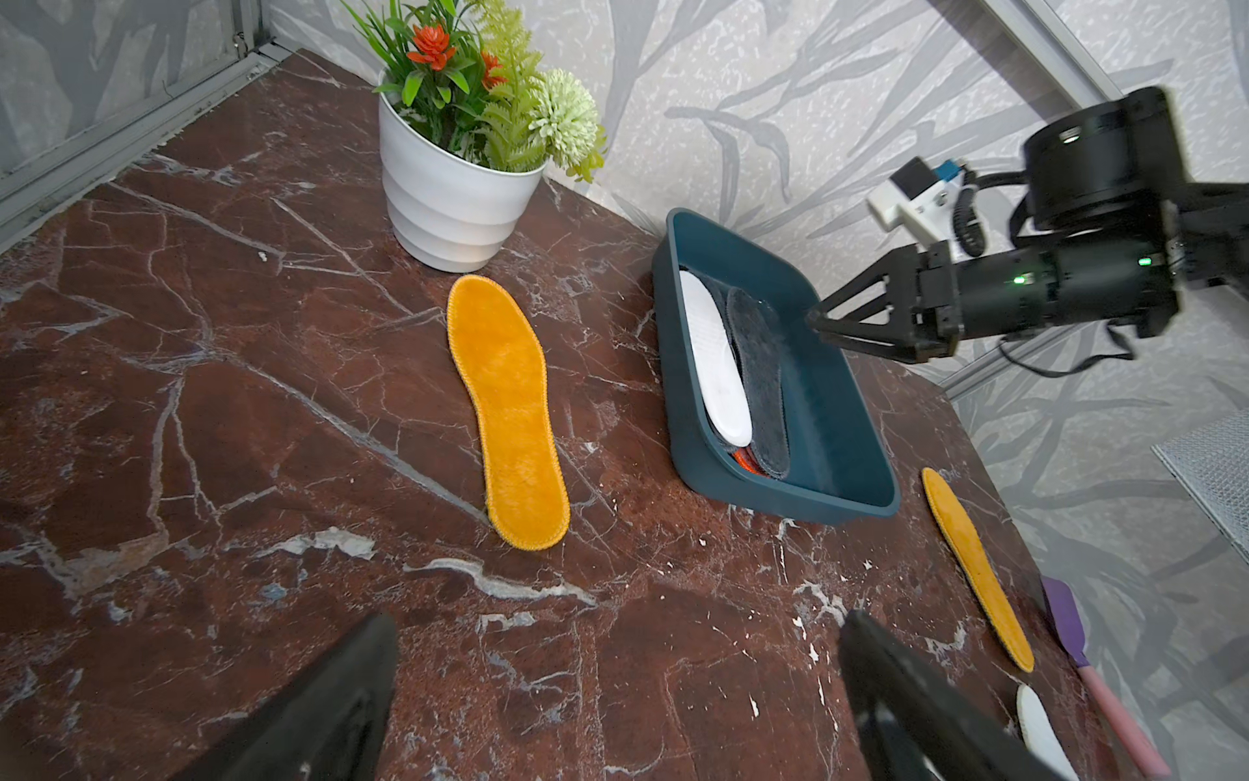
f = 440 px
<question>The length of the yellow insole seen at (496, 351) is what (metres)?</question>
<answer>Around 0.236 m</answer>
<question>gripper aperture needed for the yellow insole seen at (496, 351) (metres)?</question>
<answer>Around 0.058 m</answer>
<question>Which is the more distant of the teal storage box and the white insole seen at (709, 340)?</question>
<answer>The teal storage box</answer>
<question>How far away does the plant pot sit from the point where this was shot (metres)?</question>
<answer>Around 0.331 m</answer>
